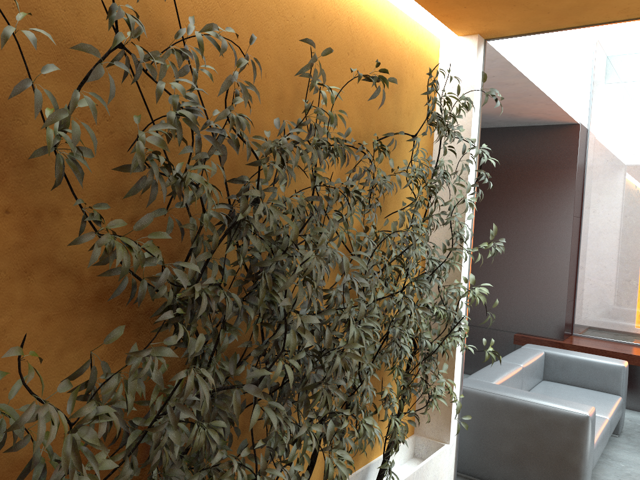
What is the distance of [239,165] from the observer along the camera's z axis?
7.11ft

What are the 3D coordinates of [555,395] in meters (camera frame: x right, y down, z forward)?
(2.03, 1.34, 4.79)

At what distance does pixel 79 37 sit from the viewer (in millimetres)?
1599

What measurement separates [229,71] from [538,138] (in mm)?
5092

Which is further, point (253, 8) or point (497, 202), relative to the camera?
point (497, 202)

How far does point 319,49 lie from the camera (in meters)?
2.54

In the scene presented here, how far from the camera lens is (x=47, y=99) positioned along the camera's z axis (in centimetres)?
154

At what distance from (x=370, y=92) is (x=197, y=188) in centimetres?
153

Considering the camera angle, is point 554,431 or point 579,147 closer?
point 554,431

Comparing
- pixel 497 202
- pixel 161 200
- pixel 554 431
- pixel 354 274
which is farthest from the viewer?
pixel 497 202

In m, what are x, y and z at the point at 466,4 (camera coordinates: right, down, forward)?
(0.80, -1.28, 3.01)

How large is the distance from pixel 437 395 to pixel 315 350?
1.53 m

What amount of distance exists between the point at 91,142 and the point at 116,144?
0.08 meters

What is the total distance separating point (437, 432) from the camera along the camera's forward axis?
360cm

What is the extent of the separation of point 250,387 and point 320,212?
0.87 metres

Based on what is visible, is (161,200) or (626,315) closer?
(161,200)

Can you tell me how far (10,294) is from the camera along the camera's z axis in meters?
1.49

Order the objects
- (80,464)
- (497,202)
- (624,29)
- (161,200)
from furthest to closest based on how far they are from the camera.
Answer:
(497,202) > (624,29) > (161,200) > (80,464)

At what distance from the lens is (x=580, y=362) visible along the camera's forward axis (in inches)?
202

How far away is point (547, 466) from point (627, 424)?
88.6 inches

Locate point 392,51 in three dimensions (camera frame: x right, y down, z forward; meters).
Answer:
(0.40, -1.05, 3.09)

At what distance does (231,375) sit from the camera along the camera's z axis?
5.96ft

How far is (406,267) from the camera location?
2.83 metres
